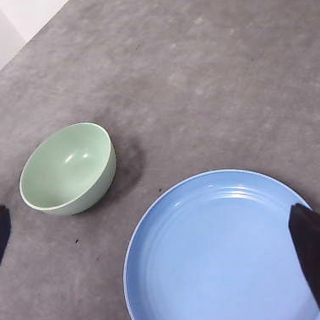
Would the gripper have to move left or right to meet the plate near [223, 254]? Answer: right
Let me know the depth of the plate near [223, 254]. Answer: 38.8 cm
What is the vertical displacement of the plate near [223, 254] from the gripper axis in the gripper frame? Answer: 19.1 cm down
